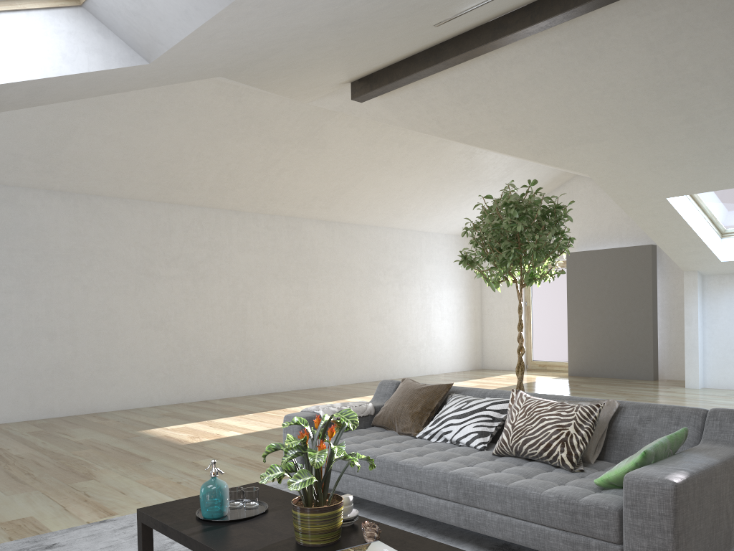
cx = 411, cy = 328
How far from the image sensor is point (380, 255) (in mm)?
11467

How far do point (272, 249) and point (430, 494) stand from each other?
7430 millimetres

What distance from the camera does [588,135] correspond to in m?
6.77

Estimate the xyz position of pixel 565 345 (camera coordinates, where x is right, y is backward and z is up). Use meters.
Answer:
(2.97, -12.27, -0.33)

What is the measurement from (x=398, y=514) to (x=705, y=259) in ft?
22.8

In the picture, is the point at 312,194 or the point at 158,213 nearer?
the point at 158,213

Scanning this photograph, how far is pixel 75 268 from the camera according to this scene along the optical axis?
26.0ft

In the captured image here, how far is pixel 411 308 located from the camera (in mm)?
12017

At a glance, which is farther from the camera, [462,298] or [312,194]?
[462,298]

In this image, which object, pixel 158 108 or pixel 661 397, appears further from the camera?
pixel 661 397

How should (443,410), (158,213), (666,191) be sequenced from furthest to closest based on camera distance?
(158,213) → (666,191) → (443,410)

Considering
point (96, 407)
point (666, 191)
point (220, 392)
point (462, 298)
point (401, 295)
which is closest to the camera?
point (666, 191)

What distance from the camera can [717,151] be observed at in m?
6.48

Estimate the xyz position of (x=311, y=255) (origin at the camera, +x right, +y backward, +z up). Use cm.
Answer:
(-163, -1042, 120)

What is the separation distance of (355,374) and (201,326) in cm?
294

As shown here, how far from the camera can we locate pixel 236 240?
9479 mm

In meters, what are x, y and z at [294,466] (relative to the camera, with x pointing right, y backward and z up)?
(-0.42, -2.31, -0.50)

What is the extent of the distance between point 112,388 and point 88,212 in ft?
7.43

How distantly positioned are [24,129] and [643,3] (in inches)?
240

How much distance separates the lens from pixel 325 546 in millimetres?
2289

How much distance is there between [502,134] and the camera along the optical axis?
714cm

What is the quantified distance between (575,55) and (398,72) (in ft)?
5.60

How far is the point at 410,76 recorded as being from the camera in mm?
6185
